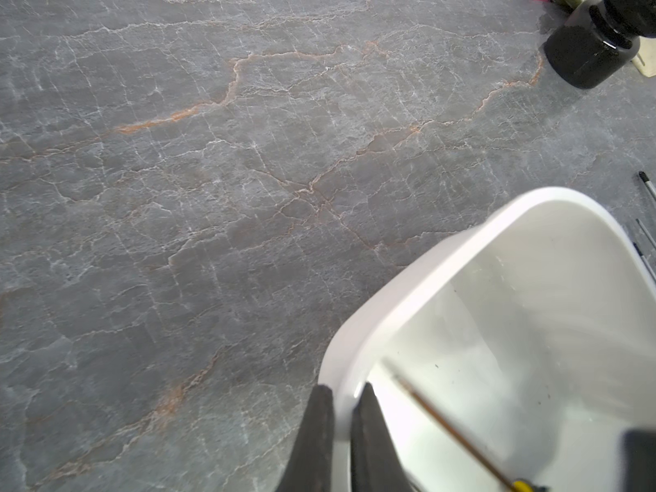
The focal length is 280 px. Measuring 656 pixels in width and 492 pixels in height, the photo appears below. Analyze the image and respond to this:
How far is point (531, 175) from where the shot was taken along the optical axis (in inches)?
10.93

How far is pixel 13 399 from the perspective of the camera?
136 mm

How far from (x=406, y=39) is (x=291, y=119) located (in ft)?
0.569

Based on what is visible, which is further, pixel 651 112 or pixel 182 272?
pixel 651 112

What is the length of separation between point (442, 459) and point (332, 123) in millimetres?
240

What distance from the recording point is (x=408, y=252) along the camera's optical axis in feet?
0.703

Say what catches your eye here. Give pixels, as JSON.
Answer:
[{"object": "storage box", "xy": [428, 263]}]

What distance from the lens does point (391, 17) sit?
0.974 ft

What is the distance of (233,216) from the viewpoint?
0.619 ft

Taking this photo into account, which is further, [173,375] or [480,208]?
[480,208]

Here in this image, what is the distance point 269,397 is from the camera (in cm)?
16.2

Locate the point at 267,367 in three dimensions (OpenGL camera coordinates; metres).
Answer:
(-0.036, -0.068, -0.167)

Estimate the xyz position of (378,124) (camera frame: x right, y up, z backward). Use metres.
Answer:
(0.045, 0.102, -0.245)

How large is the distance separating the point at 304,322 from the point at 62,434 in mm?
128

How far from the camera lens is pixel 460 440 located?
0.179 metres

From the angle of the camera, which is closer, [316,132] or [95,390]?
[95,390]

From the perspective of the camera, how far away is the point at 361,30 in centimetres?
27.8

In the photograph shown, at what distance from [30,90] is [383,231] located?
25.2 cm
